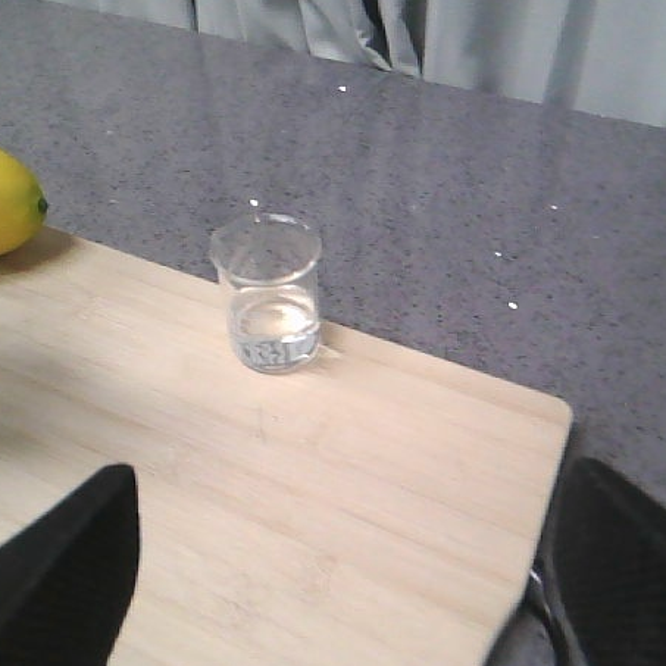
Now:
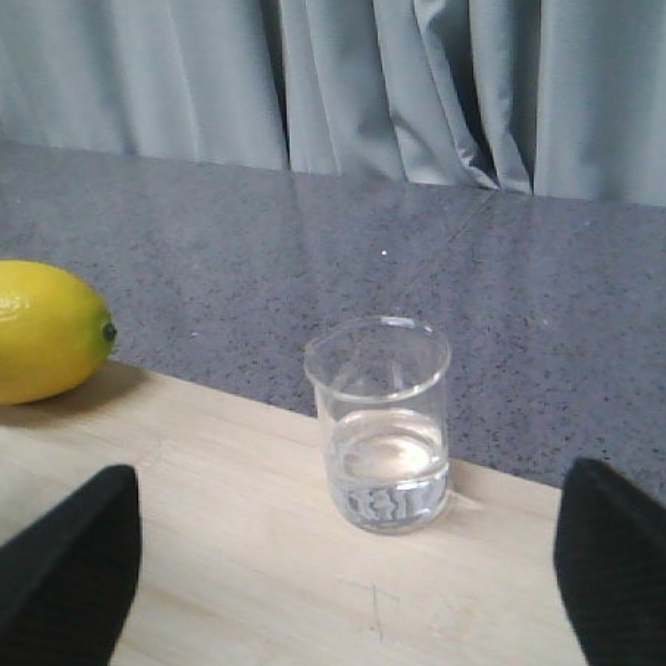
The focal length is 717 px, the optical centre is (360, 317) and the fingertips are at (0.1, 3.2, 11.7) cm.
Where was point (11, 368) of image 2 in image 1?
out of view
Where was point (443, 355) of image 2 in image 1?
[316, 248]
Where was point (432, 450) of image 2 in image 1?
[307, 314]
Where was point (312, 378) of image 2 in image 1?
[215, 262]
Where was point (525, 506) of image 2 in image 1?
[373, 356]
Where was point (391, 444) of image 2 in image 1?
[276, 310]
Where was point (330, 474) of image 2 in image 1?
[230, 330]
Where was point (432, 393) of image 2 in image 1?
[308, 276]
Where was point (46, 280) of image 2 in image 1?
out of view
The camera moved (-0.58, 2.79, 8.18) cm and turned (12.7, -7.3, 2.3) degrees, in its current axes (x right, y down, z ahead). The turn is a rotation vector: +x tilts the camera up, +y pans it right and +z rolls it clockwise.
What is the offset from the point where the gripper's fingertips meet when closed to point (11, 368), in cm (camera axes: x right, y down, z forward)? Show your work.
Same point in image 1: out of view, so can't triangulate
Depth by eye ≈ 30.2 cm
Right of the camera ≈ -14.5 cm
Down from the camera ≈ 2.1 cm
Offset = (right, down, depth) - fingertips = (-14.5, 2.1, 30.2) - (0.1, 3.2, 11.7) = (-14.6, -1.1, 18.5) cm
Is that point where the fingertips would close? no
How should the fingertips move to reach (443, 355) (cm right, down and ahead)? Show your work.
Same point in image 1: (316, 248)
Lens distortion: small
Corrected for the turn = (316, 248) rotated by (-12.7, 7.3, -2.3) degrees = (408, 408)
Shift in y = 408 - 355 = 53 px
Pixels from centre = 408 - 317 = 91 px
Depth = (focal length × move down - pixels from centre × move ahead) / shift = (717 × 2.79 - 91 × 8.18) / 53 = (2000.43 - 744.38) / 53 = 1256.05 / 53 = 23.7 cm
Right of the camera = (x - centre x) × depth / focal length = (443 - 360) × 23.7 / 717 = 2.7 cm
Down from the camera = (y - centre y) × depth / focal length = (355 - 317) × 23.7 / 717 = 1.3 cm
Offset = (right, down, depth) - fingertips = (2.7, 1.3, 23.7) - (0.1, 3.2, 11.7) = (2.6, -1.9, 12.0) cm
Is that point where the fingertips would close? no
